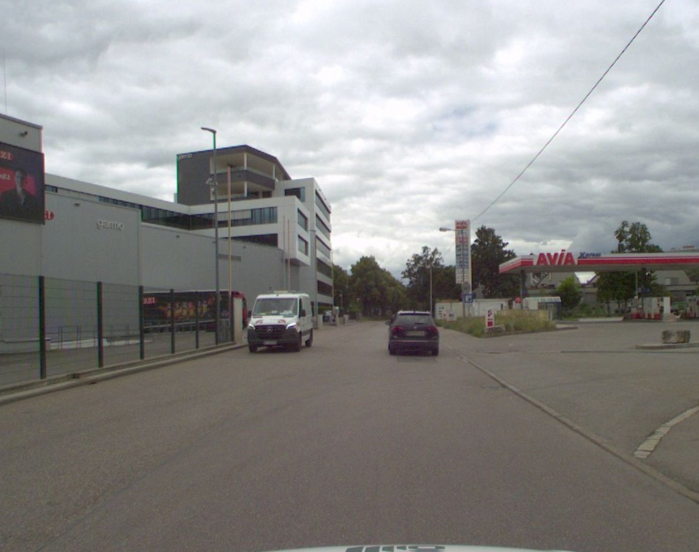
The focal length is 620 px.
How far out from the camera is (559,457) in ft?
21.1

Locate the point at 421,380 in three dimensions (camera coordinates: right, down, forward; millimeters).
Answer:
(1691, 2393, 14014)

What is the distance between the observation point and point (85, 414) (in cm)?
936

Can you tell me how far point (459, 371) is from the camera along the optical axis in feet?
53.3

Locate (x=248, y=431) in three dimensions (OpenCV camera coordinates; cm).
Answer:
(-127, 199, 791)

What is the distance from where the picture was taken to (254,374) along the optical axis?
15.2 meters

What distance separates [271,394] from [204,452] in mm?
4877

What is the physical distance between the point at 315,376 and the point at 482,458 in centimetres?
856

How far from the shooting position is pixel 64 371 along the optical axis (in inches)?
630

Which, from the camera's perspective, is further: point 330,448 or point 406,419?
point 406,419

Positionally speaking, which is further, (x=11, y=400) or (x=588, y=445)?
(x=11, y=400)

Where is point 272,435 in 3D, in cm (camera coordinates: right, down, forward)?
(-95, 199, 774)

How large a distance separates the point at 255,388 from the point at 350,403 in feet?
9.55

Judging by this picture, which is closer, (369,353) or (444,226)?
(369,353)

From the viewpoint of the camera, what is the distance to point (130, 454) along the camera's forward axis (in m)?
6.75

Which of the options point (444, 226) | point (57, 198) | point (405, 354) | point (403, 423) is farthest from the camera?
point (444, 226)

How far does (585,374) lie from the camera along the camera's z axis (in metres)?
14.3

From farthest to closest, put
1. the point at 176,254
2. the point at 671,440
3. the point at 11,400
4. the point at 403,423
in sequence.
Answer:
the point at 176,254
the point at 11,400
the point at 403,423
the point at 671,440

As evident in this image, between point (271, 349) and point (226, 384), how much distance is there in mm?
11724

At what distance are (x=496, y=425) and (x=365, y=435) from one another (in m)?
1.98

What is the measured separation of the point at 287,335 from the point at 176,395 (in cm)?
1236

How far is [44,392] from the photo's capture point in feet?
38.8

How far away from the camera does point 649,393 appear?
35.1ft
